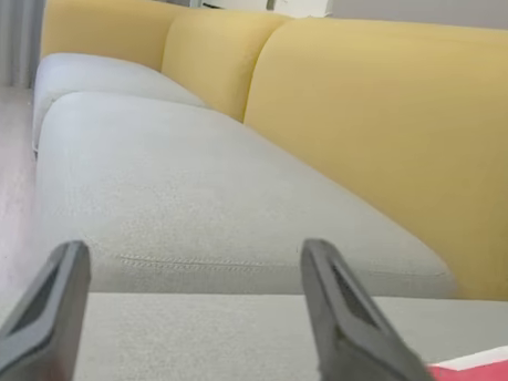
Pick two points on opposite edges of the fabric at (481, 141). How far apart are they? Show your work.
Actual size ≈ 40.1 cm
Endpoints: (458, 281), (500, 32)
Apparent size = √((500 − 458)² + (281 − 32)²) = 253 px
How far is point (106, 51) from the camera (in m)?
2.761
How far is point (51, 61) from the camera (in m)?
2.310
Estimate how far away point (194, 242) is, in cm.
65.5
